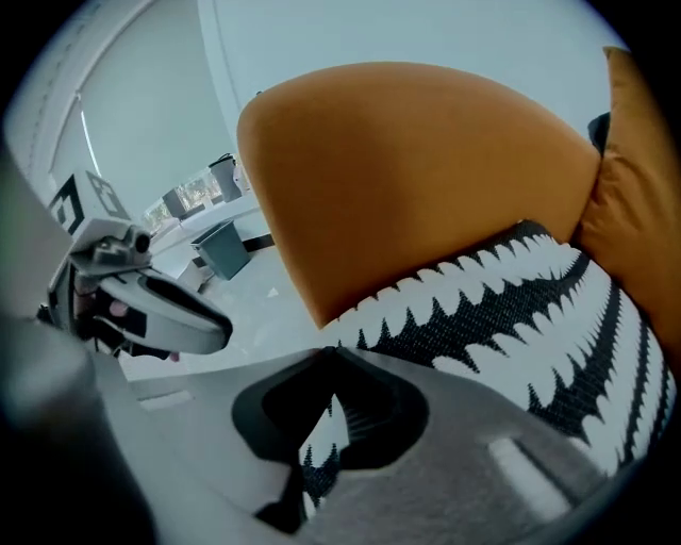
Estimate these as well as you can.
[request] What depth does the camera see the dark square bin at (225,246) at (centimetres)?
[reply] 79.7
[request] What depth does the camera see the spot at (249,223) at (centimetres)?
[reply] 93.3
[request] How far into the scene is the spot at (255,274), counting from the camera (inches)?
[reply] 32.8
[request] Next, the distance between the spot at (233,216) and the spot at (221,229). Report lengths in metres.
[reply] 0.179
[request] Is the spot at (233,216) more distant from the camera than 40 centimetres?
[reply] Yep
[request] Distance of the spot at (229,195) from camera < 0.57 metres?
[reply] Nope
